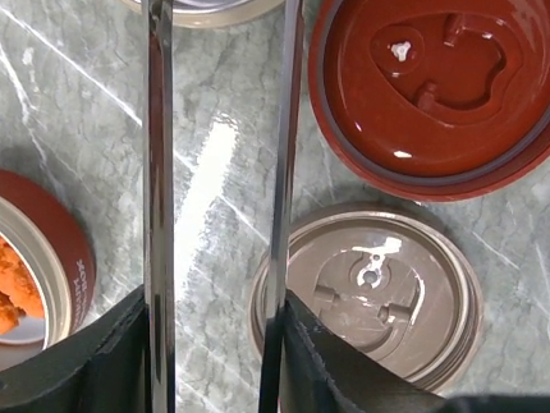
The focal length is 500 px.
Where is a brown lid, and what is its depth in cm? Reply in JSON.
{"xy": [380, 275], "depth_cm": 25.8}
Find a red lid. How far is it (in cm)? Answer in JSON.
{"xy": [457, 70], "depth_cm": 21.7}
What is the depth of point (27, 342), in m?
0.300
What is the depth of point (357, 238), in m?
0.250
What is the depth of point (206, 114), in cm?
24.5
